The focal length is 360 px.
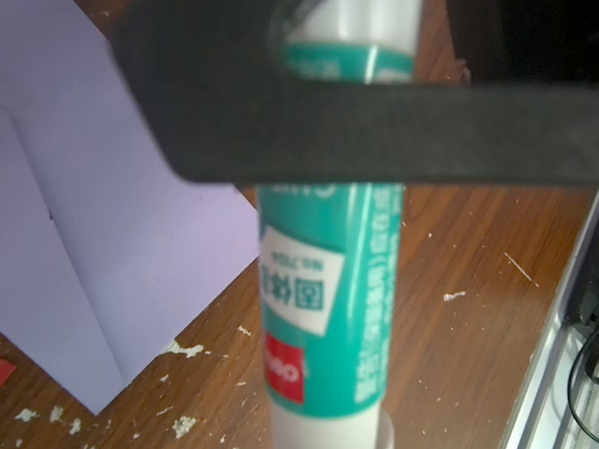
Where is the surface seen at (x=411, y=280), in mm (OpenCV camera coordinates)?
(71, 34, 219)

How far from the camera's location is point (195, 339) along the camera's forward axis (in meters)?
0.177

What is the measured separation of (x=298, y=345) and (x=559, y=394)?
278 mm

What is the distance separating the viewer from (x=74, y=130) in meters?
0.180

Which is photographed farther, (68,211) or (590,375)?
(590,375)

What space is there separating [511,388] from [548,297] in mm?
73

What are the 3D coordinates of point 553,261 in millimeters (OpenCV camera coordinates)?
(197, 27, 260)

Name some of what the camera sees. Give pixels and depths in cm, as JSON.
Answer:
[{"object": "glue stick", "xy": [324, 303], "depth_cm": 5.5}]

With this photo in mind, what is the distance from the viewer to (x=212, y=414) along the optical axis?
0.563 ft

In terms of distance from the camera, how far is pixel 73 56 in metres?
0.187

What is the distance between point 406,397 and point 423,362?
22 mm

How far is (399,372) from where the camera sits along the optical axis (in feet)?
0.669

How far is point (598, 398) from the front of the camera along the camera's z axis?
24.5cm

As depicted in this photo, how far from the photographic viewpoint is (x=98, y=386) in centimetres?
16.0

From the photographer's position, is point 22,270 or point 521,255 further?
point 521,255

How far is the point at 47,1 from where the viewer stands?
189 millimetres

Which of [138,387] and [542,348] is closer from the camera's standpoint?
[138,387]

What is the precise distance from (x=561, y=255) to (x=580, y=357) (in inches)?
2.93
